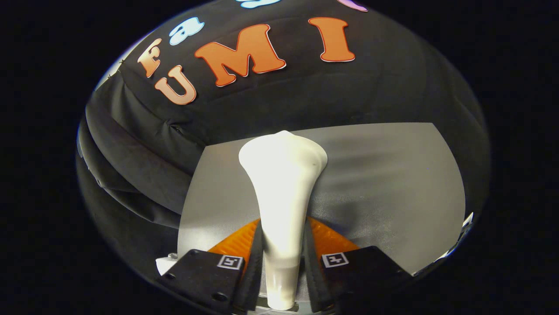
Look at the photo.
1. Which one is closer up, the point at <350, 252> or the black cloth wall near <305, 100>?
the point at <350, 252>
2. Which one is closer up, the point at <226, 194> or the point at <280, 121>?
the point at <226, 194>
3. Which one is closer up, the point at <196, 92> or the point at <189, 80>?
the point at <189, 80>
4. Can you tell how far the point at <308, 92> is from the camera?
684 mm
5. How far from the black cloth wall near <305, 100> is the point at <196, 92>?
690 mm
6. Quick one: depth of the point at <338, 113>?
784 mm
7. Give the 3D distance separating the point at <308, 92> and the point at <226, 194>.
716 mm
